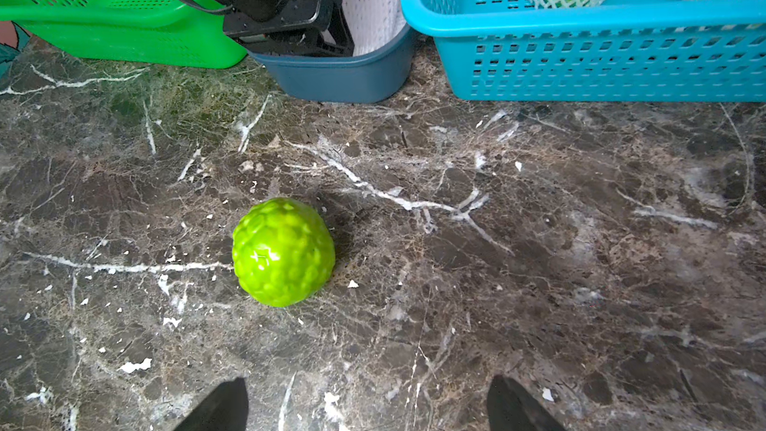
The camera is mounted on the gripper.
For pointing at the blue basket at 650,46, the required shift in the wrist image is up.
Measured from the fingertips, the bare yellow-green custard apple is 127mm away.
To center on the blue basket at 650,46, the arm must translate right.
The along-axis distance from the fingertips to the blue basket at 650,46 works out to 154mm.
